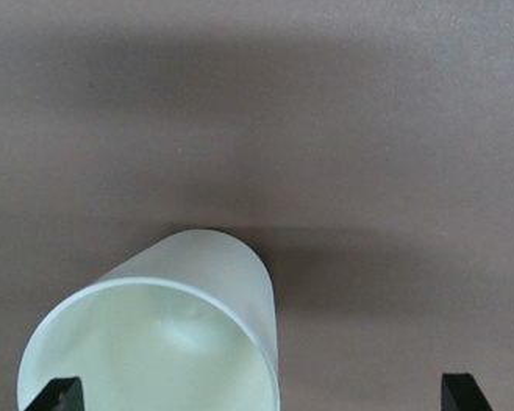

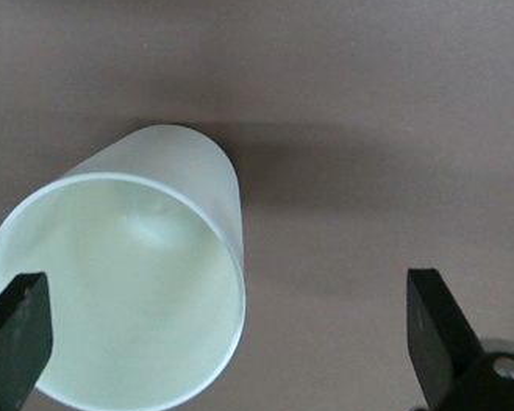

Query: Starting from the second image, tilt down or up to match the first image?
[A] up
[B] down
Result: A
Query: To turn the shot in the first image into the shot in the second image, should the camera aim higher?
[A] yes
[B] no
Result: B
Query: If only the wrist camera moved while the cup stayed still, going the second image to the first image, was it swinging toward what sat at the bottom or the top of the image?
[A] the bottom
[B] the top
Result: B
